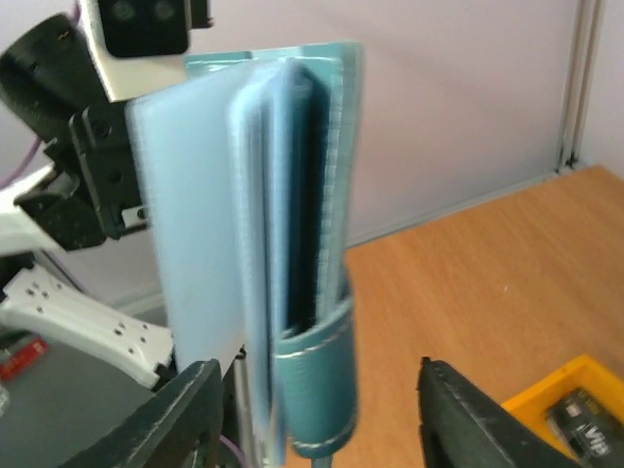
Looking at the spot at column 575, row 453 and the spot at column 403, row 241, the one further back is the spot at column 403, row 241.
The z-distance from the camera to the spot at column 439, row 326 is 619 mm.
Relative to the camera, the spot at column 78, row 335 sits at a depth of 478 mm.
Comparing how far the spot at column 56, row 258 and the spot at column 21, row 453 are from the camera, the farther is the spot at column 56, row 258.
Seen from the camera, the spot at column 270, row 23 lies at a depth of 591 mm.
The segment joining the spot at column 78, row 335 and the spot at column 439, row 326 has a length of 481 mm.
